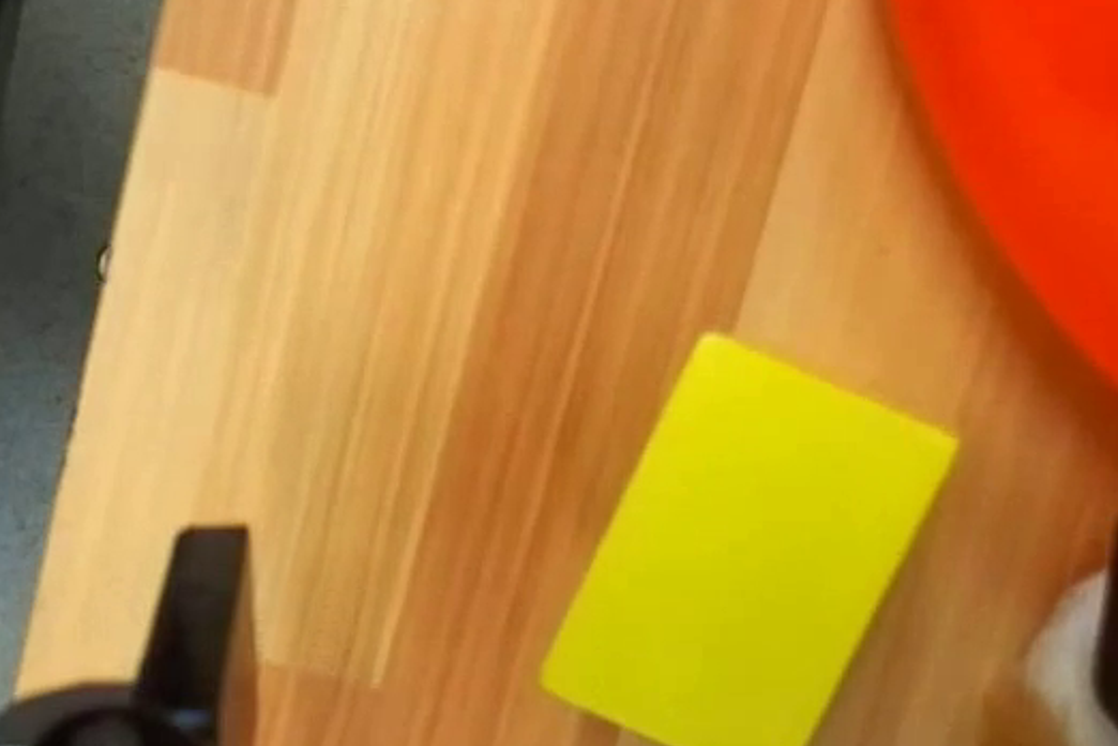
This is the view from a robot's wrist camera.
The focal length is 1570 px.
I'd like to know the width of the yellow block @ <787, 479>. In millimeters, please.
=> 28 millimeters
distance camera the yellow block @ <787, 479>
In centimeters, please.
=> 15.6 centimeters
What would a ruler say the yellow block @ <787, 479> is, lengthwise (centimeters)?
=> 4.0 centimeters
